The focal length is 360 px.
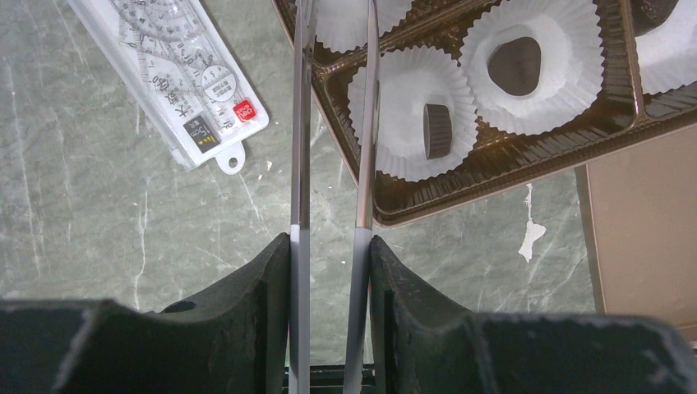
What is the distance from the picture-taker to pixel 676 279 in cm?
28.0

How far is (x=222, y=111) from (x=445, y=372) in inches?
9.85

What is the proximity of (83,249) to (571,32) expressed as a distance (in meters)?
0.418

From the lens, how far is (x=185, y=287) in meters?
0.330

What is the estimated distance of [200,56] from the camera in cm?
24.3

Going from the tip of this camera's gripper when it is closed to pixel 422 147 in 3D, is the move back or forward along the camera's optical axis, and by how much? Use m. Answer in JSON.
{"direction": "forward", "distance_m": 0.089}

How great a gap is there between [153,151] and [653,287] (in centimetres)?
41.7

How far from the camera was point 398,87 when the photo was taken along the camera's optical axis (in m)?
0.222

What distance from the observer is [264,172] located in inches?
10.92

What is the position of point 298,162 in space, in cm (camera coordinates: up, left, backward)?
(1.5, 2.0, -14.4)

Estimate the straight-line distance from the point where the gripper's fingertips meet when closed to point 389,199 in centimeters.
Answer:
9.2

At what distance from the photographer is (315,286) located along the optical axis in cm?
31.5

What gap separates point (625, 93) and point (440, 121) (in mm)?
99

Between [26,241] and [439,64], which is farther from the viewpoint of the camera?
[26,241]

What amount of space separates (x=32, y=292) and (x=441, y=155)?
1.357 feet

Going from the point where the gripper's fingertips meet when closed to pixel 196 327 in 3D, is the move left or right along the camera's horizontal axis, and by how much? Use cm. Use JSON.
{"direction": "left", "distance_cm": 1.7}

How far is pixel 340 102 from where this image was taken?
8.52 inches

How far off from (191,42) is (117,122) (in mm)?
92

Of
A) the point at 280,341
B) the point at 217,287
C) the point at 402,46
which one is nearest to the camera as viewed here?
the point at 217,287

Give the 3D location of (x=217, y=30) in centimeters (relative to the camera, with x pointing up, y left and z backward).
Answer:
(11.5, 8.9, -24.0)

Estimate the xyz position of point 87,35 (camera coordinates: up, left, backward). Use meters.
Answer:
(0.116, 0.184, -0.249)

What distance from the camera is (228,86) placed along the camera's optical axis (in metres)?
0.248

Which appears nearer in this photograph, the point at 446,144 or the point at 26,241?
the point at 446,144

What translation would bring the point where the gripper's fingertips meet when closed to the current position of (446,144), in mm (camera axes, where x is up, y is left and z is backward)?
(54, -72, -86)

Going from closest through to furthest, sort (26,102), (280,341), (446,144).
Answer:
(280,341) < (446,144) < (26,102)

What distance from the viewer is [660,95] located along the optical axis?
20.7 centimetres

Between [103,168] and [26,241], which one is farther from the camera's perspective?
[26,241]
